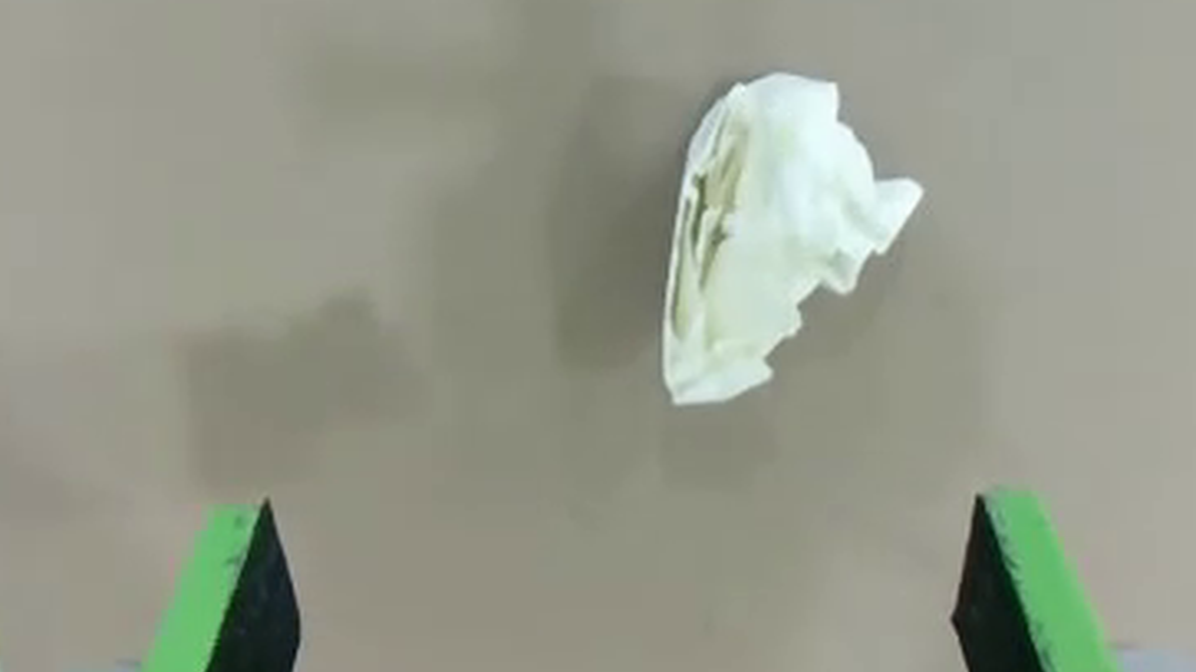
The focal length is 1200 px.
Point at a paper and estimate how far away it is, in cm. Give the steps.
Position in the image: (785, 209)
Edges: (662, 326), (846, 128)
Size in pixels = sqrt((846 - 662)**2 + (326 - 128)**2) = 270 px
Physical size ~ 4.9 cm
Distance = focal length * physical size / size in pixels = 1200 * 4.9 / 270 = 21.8 cm
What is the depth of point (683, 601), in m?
0.232
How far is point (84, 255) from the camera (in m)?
0.219
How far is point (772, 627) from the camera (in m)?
0.234
